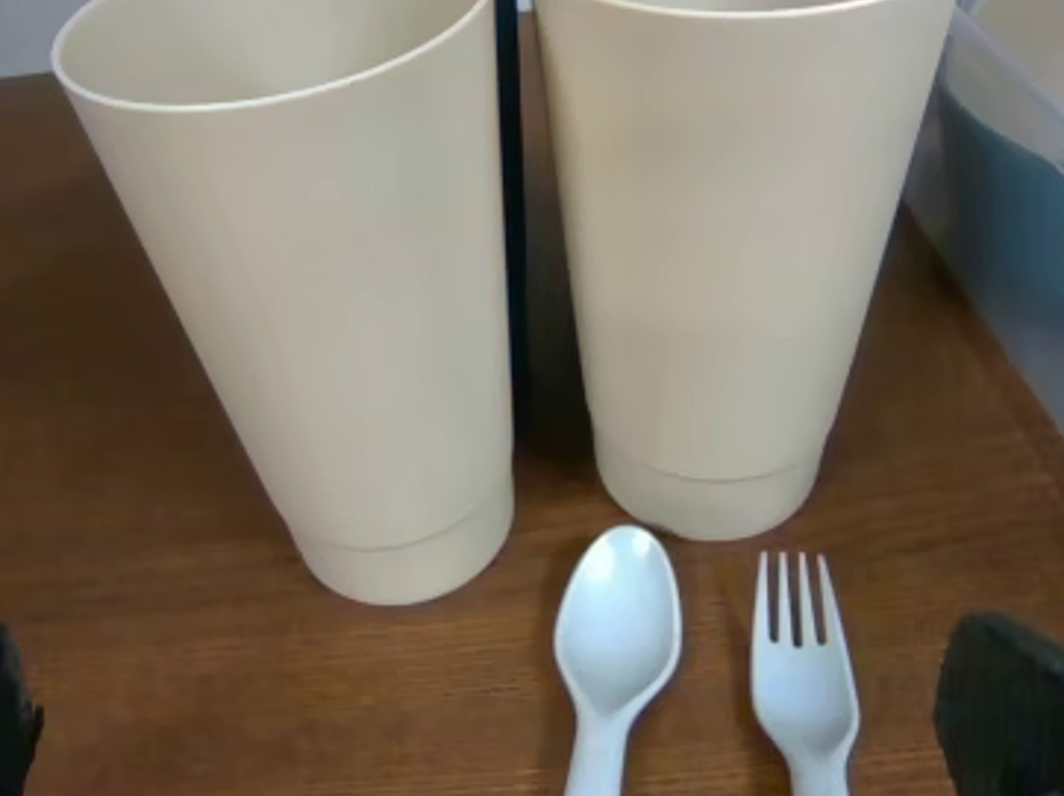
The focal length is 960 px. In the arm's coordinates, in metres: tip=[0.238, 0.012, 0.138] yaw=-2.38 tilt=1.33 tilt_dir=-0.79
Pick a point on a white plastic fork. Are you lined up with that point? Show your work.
White plastic fork: pixel (800, 665)
Going straight down, the gripper lands: below the picture
Error right in the picture ≈ 0.065 m
Error up in the picture ≈ 0.082 m
Picture right, in the arm's axes = (cos(yaw), sin(yaw)) = (cos(-2.38), sin(-2.38)) = (-0.724, -0.690)
Picture up, in the arm's axes = (-sin(yaw), cos(yaw)) = (0.690, -0.724)
Move = error right × picture right + error up × picture up = 0.065 × (-0.724, -0.690) + 0.082 × (0.690, -0.724) = (0.010, -0.104) m
New position = tip + move = (0.238, 0.012) + (0.010, -0.104) = (0.248, -0.092) m
Length of the move = √(0.010² + (-0.104)²) = 0.104 m
Lined up (within 0.02 m)? 0.104 ≥ 0.02, so no
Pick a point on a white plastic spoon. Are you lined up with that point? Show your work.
White plastic spoon: pixel (618, 621)
Going straight down, the gripper lands: below the picture
Error right in the picture ≈ 0.020 m
Error up in the picture ≈ 0.096 m
Picture right, in the arm's axes = (cos(yaw), sin(yaw)) = (cos(-2.38), sin(-2.38)) = (-0.724, -0.690)
Picture up, in the arm's axes = (-sin(yaw), cos(yaw)) = (0.690, -0.724)
Move = error right × picture right + error up × picture up = 0.020 × (-0.724, -0.690) + 0.096 × (0.690, -0.724) = (0.052, -0.083) m
New position = tip + move = (0.238, 0.012) + (0.052, -0.083) = (0.290, -0.071) m
Length of the move = √(0.052² + (-0.083)²) = 0.098 m
Lined up (within 0.02 m)? 0.098 ≥ 0.02, so no
